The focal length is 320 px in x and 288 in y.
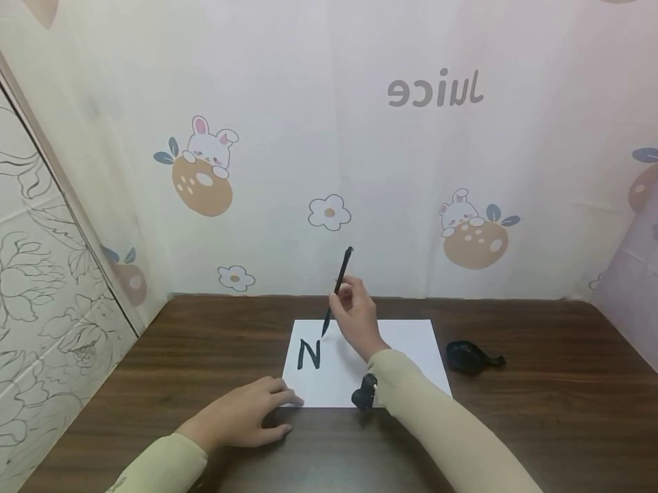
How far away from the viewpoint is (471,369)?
0.56 m

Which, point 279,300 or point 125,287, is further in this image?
point 279,300

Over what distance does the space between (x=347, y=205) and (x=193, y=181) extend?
29.5 cm

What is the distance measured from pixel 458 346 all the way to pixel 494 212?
297 millimetres

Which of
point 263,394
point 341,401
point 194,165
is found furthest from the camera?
point 194,165

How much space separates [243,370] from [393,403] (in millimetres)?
298

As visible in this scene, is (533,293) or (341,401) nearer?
(341,401)

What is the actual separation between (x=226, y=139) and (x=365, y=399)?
20.38 inches

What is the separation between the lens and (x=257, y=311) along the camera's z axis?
74.6 cm

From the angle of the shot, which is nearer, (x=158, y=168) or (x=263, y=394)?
(x=263, y=394)

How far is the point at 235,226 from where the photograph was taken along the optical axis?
669 millimetres

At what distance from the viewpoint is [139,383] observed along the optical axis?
588 mm

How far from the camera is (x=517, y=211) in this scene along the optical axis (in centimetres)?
60.0

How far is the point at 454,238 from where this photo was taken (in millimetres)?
662

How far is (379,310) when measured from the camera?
750 millimetres

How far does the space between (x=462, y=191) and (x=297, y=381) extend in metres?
0.50

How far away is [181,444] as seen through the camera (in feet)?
1.29

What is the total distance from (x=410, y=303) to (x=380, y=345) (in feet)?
0.82

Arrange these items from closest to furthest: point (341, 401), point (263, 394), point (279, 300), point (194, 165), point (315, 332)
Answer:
point (263, 394) < point (341, 401) < point (194, 165) < point (315, 332) < point (279, 300)

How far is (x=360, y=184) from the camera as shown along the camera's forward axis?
0.60m

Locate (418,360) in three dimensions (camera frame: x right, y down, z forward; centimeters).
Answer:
(28.7, 40.7, 100.2)

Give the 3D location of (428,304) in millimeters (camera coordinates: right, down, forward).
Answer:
(231, 149, 727)

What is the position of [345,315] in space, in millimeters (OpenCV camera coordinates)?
(27, 127, 528)
